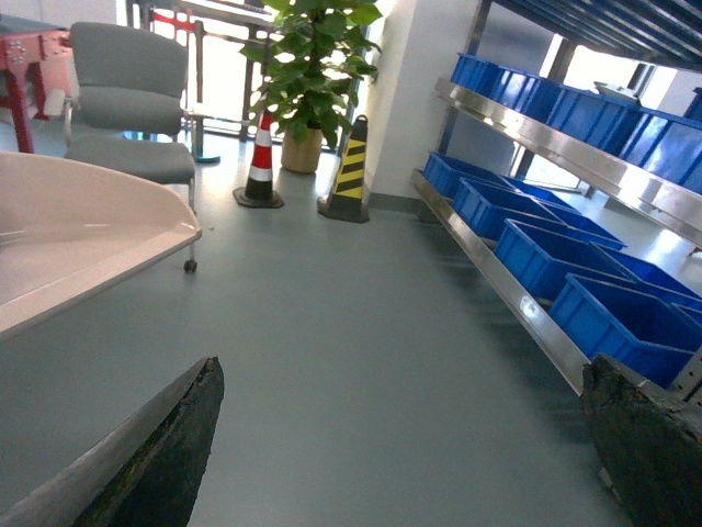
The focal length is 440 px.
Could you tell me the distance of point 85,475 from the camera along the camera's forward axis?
65 millimetres

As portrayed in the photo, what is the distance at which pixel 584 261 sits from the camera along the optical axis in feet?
6.311

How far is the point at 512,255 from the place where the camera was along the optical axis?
1749 mm

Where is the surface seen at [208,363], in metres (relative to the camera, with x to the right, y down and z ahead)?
(-0.032, 0.020, 0.094)

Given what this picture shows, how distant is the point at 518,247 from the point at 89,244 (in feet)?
5.387

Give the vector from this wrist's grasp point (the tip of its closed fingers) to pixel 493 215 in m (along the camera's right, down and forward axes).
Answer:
(0.586, -0.266, 1.827)

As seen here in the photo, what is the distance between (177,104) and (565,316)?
1774 mm

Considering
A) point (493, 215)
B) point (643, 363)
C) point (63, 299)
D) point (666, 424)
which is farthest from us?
point (493, 215)

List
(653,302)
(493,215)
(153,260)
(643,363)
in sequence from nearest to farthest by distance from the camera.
(153,260) < (643,363) < (653,302) < (493,215)

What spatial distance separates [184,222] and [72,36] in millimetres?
1949

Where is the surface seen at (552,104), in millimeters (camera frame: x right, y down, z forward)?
(752, -643, 1687)

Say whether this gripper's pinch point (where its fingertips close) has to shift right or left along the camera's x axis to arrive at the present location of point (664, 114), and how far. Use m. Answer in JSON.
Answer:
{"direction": "right", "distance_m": 0.816}

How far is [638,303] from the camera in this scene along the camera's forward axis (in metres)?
1.601

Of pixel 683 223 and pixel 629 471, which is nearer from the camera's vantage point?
pixel 629 471

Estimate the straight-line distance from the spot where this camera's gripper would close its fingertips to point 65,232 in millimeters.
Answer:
296

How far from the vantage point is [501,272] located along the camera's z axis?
1750 millimetres

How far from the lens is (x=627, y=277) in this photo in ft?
5.764

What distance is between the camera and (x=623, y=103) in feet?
4.330

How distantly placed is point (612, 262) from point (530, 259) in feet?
1.500

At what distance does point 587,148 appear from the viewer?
1382 millimetres

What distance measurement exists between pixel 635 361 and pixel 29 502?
1.470 metres

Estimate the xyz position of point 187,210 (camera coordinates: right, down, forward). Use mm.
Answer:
(-123, -44, 315)

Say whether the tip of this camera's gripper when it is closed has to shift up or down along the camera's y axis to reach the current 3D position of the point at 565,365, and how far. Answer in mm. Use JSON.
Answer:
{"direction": "down", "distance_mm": 277}

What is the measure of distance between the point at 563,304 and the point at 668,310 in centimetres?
43.8

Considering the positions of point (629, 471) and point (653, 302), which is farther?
point (653, 302)

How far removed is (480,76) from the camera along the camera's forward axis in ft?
6.676

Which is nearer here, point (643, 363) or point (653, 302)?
point (643, 363)
